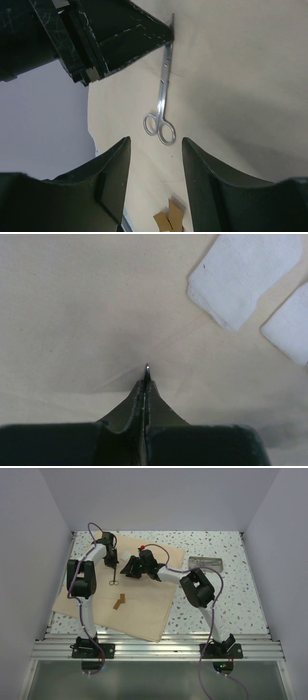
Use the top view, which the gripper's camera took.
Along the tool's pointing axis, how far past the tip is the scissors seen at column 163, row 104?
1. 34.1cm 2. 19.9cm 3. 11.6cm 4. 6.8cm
4
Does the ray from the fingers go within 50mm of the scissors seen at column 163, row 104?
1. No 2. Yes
2
